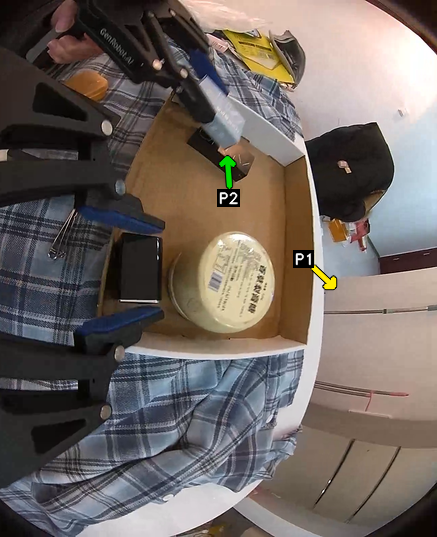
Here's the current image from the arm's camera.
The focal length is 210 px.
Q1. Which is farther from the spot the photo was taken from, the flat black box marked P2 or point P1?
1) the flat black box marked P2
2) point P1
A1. 2) point P1

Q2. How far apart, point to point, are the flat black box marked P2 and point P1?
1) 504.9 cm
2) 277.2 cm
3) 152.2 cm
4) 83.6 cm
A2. 3) 152.2 cm

